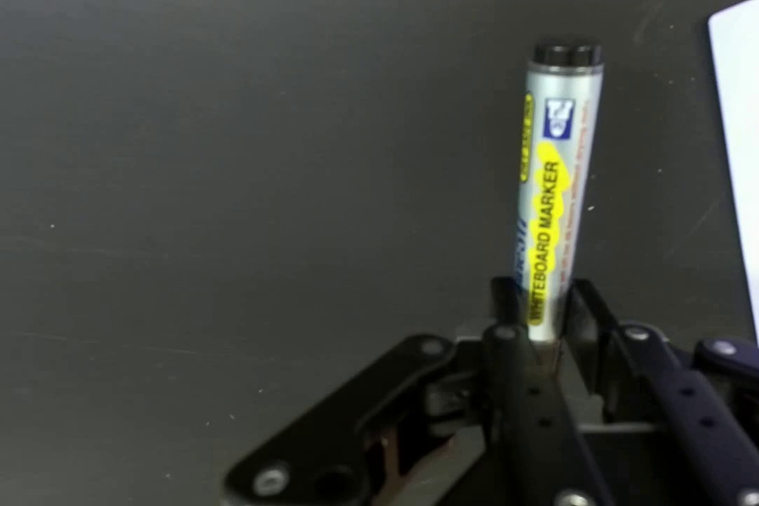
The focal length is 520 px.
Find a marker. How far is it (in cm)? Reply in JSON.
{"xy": [566, 64], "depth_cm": 12.0}
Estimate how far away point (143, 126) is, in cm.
20.6
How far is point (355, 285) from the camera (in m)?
0.236
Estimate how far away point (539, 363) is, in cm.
10.9
